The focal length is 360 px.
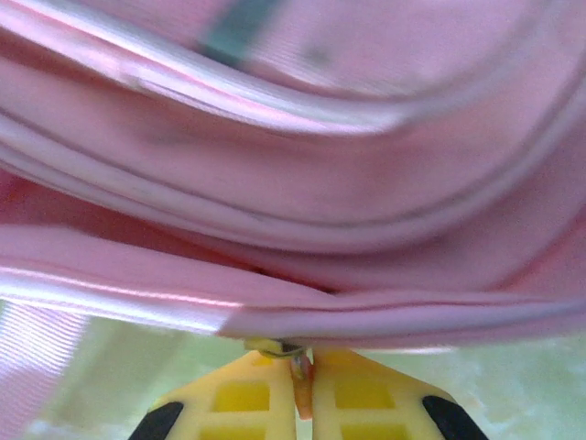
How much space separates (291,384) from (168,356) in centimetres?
8.3

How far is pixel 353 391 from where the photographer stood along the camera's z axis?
0.07 m

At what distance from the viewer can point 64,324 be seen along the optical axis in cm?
13.3

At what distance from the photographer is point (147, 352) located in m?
0.14

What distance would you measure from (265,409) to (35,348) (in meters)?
0.12

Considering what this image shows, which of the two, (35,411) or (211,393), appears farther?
(35,411)

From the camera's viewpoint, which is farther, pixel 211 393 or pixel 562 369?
pixel 562 369

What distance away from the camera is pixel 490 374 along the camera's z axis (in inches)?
5.76

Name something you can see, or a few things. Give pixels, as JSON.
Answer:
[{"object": "backpack", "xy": [293, 183]}]

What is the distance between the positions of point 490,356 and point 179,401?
5.28 inches

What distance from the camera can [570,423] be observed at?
0.14 m

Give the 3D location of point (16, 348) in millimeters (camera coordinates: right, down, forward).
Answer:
(-103, 47, 130)

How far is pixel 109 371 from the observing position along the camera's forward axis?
0.13 m

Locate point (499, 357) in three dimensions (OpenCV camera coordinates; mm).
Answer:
(86, 58, 148)

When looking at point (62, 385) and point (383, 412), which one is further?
point (62, 385)

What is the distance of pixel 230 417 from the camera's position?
0.06 meters

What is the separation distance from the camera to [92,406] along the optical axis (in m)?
0.13
